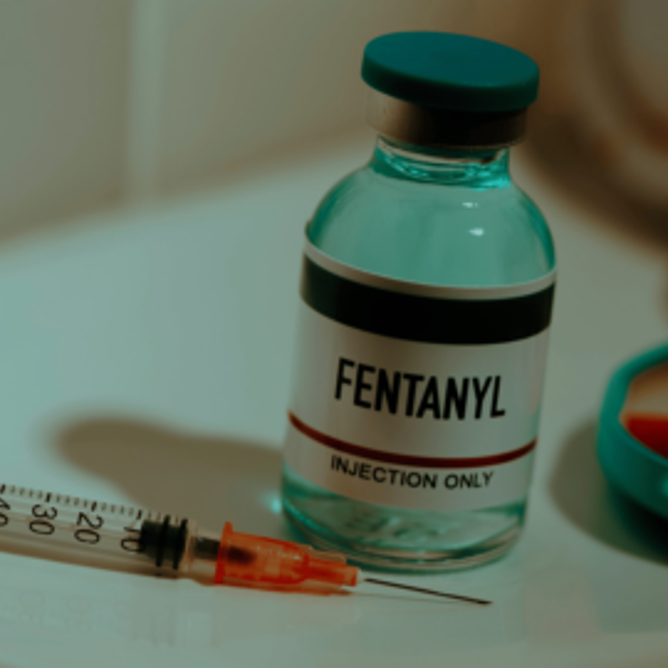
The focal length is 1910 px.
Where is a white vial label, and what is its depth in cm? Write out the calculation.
Position in the image: (416, 389)
Endpoints: (298, 369), (538, 409)
Apparent span = √((538 - 298)² + (409 - 369)²) = 243 px
Actual span ≈ 2.9 cm
Depth = focal length × actual span / apparent span = 1910 × 2.9 / 243 = 22.8 cm
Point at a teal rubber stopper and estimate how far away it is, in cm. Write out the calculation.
Position in the image: (451, 72)
Endpoints: (364, 60), (538, 85)
Apparent span = √((538 - 364)² + (85 - 60)²) = 176 px
Actual span ≈ 2.0 cm
Depth = focal length × actual span / apparent span = 1910 × 2.0 / 176 = 21.7 cm
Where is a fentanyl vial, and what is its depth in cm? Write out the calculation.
Position in the image: (421, 320)
Endpoints: (397, 567), (451, 38)
Apparent span = √((451 - 397)² + (567 - 38)²) = 532 px
Actual span ≈ 6.4 cm
Depth = focal length × actual span / apparent span = 1910 × 6.4 / 532 = 23.0 cm
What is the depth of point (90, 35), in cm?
30.8
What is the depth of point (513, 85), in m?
0.219
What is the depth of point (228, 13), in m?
0.331
